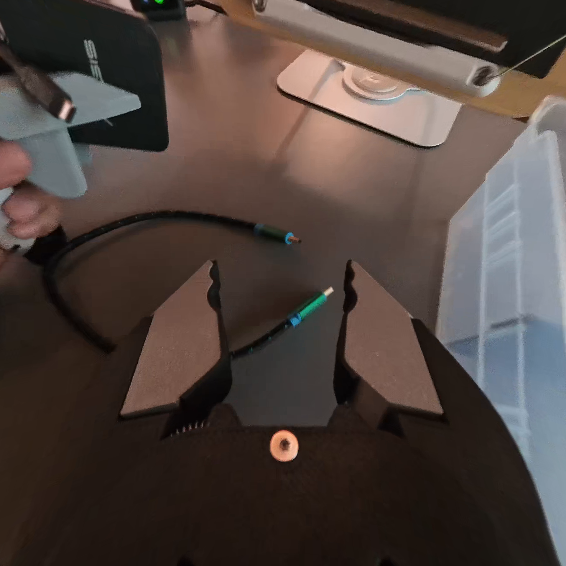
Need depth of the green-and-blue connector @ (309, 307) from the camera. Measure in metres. 0.182m
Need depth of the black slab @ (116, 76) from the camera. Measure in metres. 0.121m
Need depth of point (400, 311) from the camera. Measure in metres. 0.094m
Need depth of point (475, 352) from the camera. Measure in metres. 0.139m
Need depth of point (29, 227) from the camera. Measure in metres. 0.161m
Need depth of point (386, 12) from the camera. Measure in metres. 0.179m
